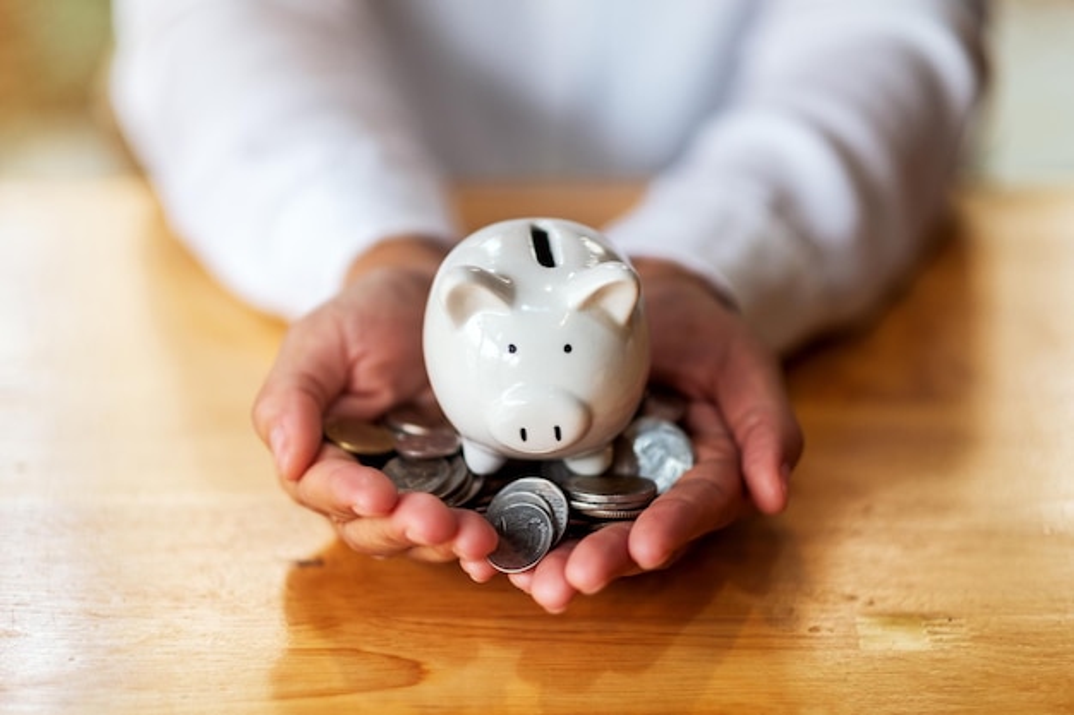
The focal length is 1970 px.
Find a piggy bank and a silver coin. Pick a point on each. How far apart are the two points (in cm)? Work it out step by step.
Piggy bank: pixel (537, 345), depth ≈ 52.1 cm
Silver coin: pixel (611, 491), depth ≈ 54.2 cm
Difference across the image ≈ 4.5 cm
Depth difference = 54.2 − 52.1 = 2.1 cm
Distance = √(difference across the image² + depth difference²) = √(4.5² + 2.1²) = 5.0 cm
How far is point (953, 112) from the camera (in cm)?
78.6
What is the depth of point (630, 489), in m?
0.55
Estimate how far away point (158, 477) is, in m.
0.62
